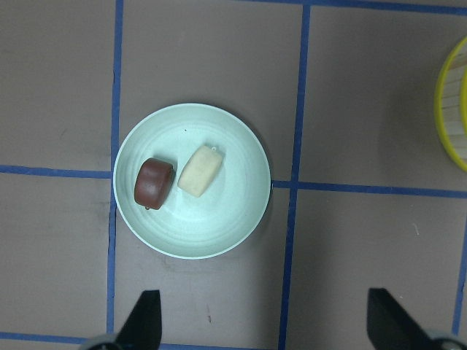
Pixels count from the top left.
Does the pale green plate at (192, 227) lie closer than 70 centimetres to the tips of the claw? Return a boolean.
True
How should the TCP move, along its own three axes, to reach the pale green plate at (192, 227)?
Left: 7.1 centimetres; down: 4.4 centimetres; forward: 29.5 centimetres
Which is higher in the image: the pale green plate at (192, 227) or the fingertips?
The pale green plate at (192, 227)
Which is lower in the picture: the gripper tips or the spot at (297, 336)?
The spot at (297, 336)
